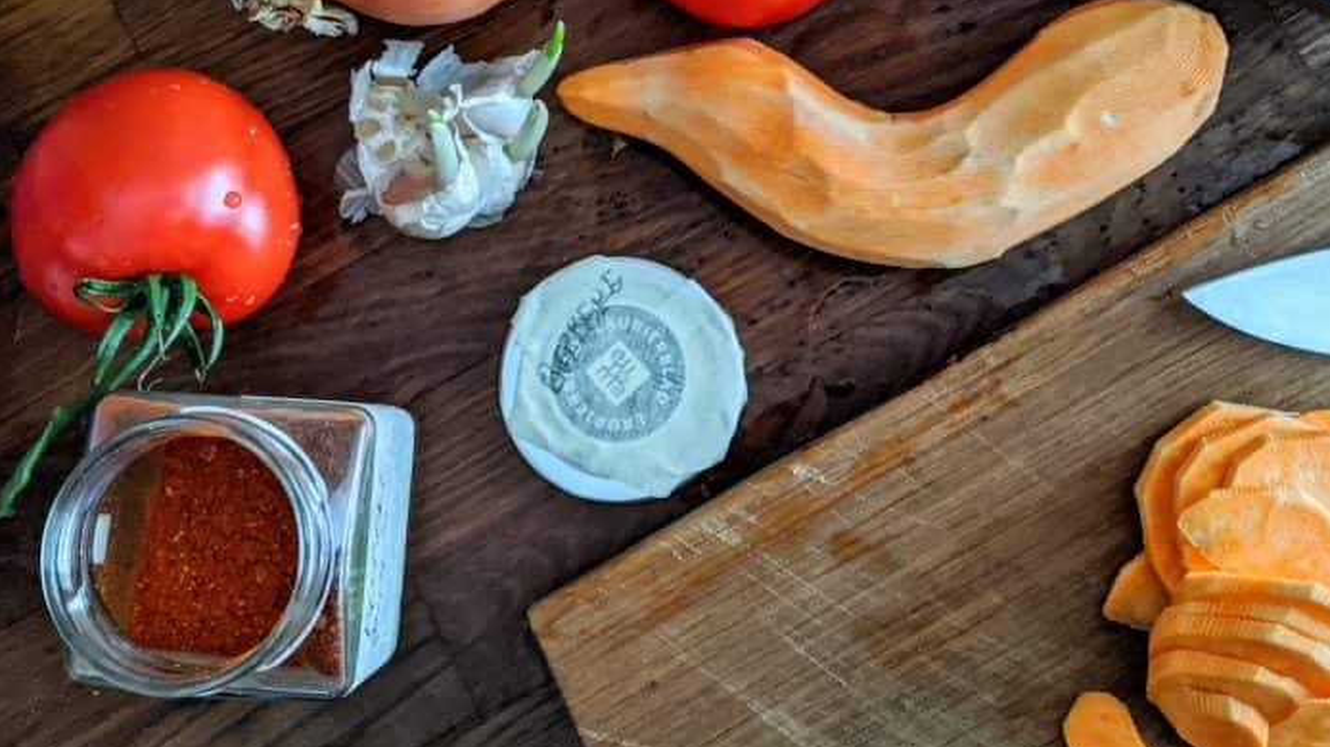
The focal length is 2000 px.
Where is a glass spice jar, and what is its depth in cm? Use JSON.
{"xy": [229, 546], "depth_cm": 44.1}
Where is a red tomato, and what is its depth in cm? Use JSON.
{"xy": [154, 194], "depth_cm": 44.7}
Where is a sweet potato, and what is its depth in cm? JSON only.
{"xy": [938, 152], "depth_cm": 47.9}
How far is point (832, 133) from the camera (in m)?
0.479
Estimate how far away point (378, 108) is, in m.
0.490
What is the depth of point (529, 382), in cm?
48.8
